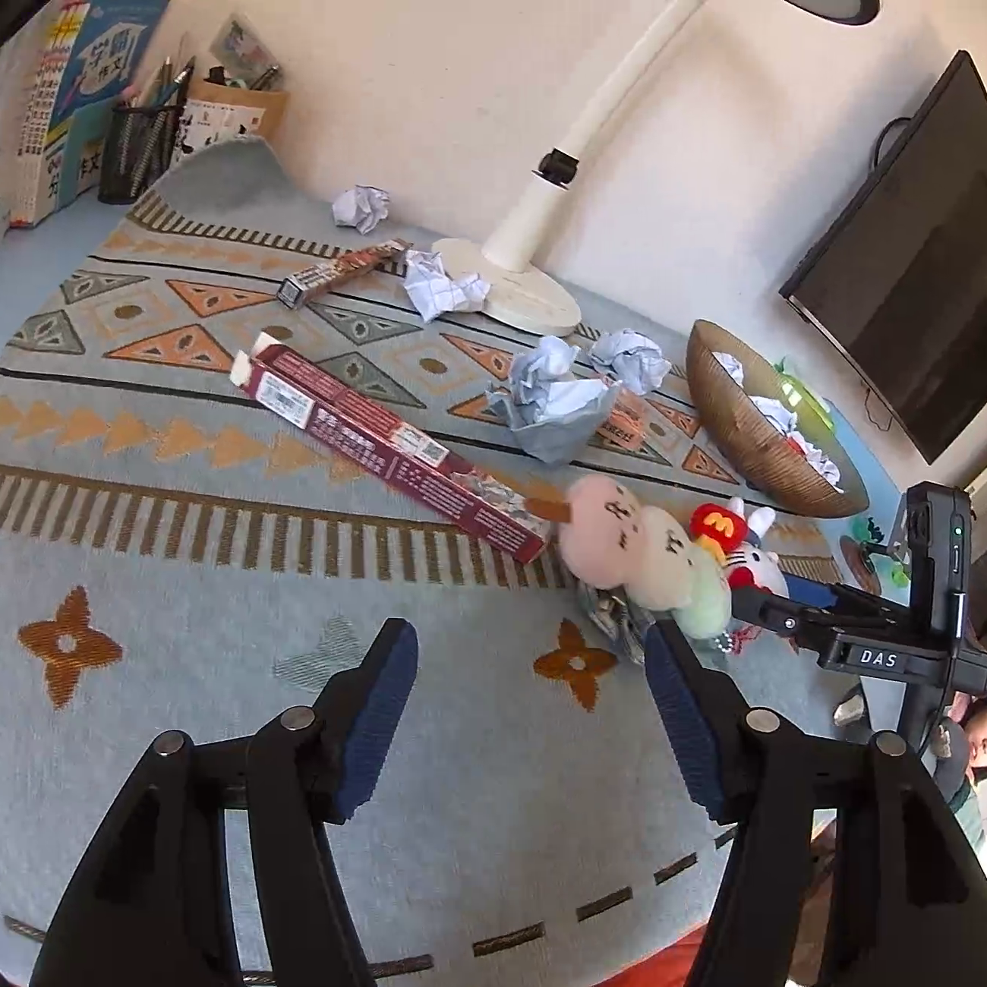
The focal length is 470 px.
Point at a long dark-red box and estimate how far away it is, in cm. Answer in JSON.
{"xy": [285, 382], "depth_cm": 18.6}
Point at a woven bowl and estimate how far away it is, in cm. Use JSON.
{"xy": [731, 419], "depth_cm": 36.0}
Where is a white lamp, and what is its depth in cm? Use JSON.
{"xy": [525, 299], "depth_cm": 38.4}
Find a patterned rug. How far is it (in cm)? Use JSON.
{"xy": [141, 560], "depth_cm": 12.2}
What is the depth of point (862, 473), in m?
0.642
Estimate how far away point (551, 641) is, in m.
0.194
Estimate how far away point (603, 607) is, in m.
0.210
